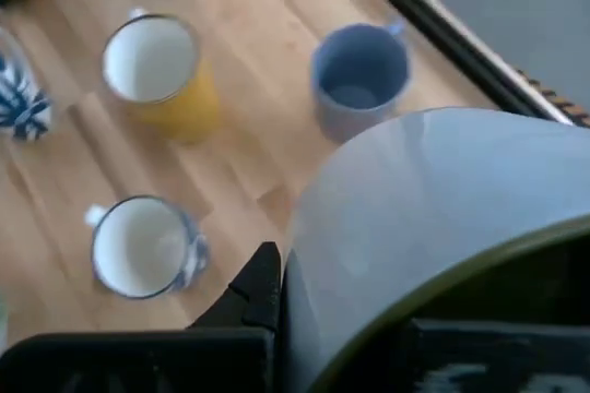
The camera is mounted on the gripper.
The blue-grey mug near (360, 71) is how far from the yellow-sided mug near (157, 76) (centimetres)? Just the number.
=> 20.0
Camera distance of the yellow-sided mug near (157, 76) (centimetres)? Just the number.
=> 33.3
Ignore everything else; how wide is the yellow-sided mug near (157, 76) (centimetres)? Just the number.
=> 8.3
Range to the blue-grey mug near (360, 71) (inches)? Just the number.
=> 14.1
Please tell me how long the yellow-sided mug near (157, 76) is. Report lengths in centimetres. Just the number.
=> 13.5
